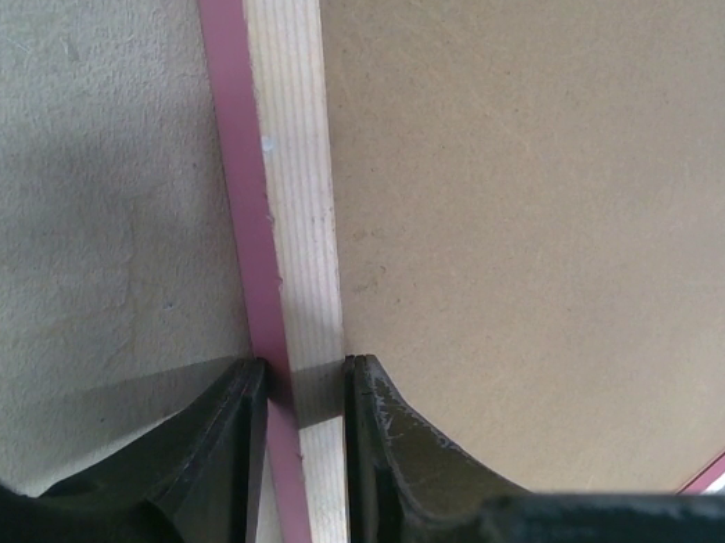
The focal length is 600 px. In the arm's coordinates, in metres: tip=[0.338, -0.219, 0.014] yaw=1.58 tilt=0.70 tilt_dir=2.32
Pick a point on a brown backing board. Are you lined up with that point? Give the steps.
Brown backing board: pixel (587, 82)
Going straight down, the gripper lands at: (306, 368)
Gap right in the image ~ 0.108 m
Gap up in the image ~ 0.064 m
Image right, in the arm's axes = (cos(yaw), sin(yaw)) = (cos(1.58), sin(1.58)) = (-0.009, 1.000)
Image up, in the arm's axes = (-sin(yaw), cos(yaw)) = (-1.000, -0.009)
Move = gap right * image right + gap up * image up = 0.108 * (-0.009, 1.000) + 0.064 * (-1.000, -0.009) = (-0.065, 0.107) m
Goal = tip + move = (0.338, -0.219) + (-0.065, 0.107) = (0.273, -0.112) m
Distance to move = sqrt((-0.065)**2 + 0.107**2) = 0.125 m
Lined up (within 0.02 m)? 0.125 >= 0.02, so no
